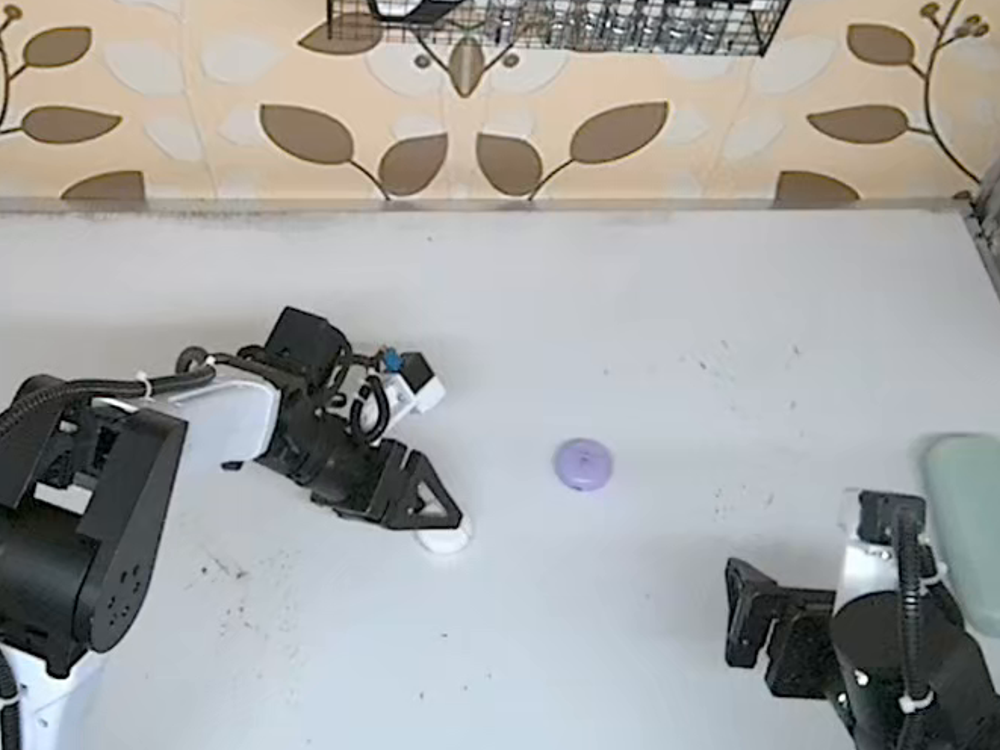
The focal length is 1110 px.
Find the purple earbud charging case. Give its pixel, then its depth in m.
(583, 464), 1.000 m
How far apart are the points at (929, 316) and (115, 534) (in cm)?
90.0
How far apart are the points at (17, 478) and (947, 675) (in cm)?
48.2
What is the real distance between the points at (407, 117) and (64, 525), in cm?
70.2
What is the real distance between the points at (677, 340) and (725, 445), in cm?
12.2
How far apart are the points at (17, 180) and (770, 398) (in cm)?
83.8
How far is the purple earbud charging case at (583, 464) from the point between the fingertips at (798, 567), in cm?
24.4
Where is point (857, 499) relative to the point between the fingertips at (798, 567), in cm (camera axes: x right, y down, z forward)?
0.1, -6.4, -9.9
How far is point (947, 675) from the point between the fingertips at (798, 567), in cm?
23.5
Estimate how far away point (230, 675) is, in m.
0.903
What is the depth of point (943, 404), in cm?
106.5
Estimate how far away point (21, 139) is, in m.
1.201
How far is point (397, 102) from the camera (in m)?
1.155
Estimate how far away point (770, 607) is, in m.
0.706
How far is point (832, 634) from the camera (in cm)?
60.0
